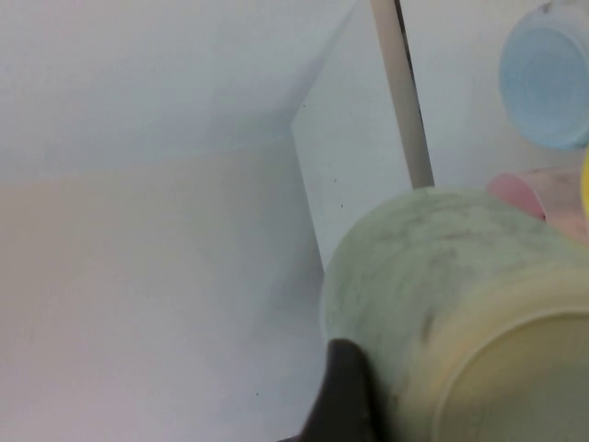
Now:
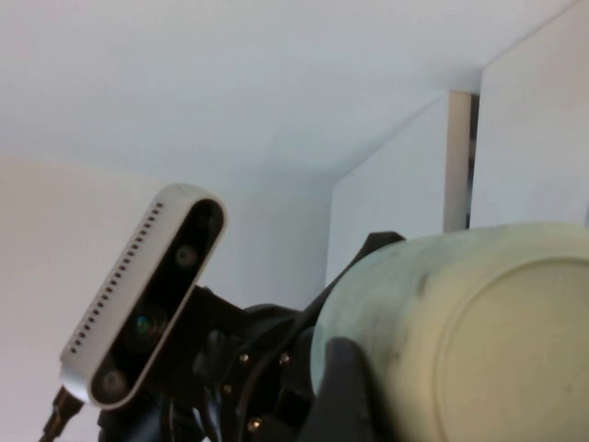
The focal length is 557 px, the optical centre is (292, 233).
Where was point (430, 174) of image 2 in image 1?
[373, 82]
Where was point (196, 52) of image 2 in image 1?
[96, 31]
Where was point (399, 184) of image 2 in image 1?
[349, 102]
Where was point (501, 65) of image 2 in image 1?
out of view
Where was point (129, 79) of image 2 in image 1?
[42, 80]
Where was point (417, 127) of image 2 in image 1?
[348, 38]
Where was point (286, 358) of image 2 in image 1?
moved
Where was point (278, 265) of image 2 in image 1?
[261, 217]
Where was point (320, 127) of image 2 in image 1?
[254, 68]
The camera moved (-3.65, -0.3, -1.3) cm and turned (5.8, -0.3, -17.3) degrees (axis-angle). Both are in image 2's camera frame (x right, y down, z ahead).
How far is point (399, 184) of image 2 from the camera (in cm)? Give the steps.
Match in image 1: (349, 102)
Lens distortion: small
With the camera's turn undone = (349, 102) rotated by (-5.8, 0.3, 17.3) degrees = (378, 182)
Shift in x = 378 - 399 = -21 px
Pixels from centre = 378 - 292 = 86 px
Depth = (focal length · move right - pixels from centre · move ahead) / shift = (557 · (-3.65) - 86 · (-1.3)) / (-21) = (-2033.05 - (-111.8)) / (-21) = -1921.25 / (-21) = 91.5 cm
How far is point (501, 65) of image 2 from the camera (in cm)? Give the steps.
Match in image 1: out of view, so can't triangulate
Estimated depth ≈ 65.6 cm
